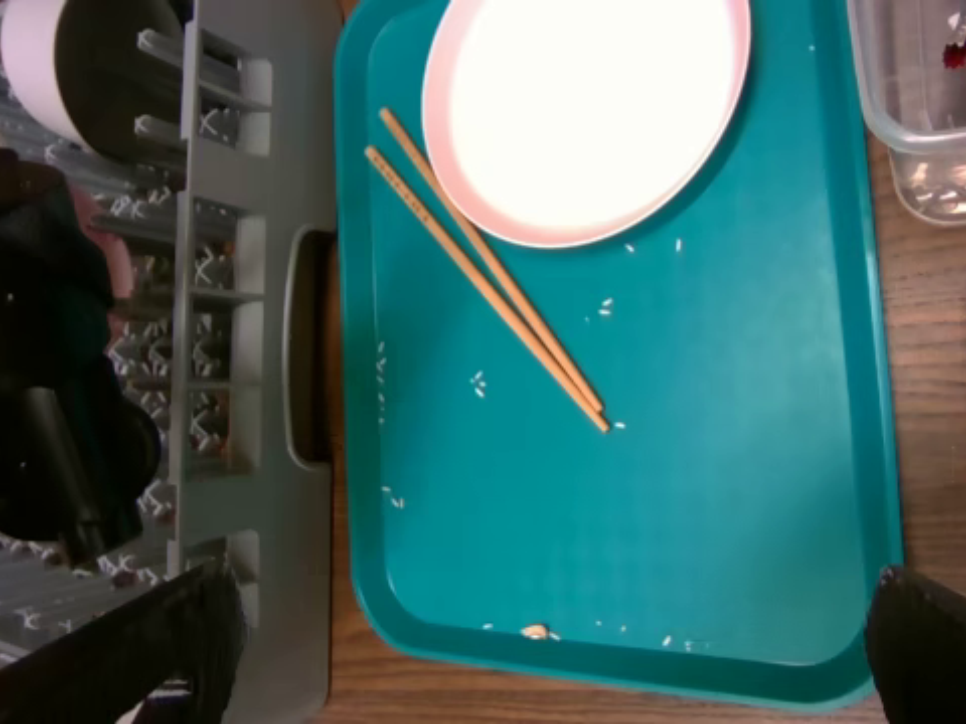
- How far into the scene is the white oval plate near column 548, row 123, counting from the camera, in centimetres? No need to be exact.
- Roughly 36 cm
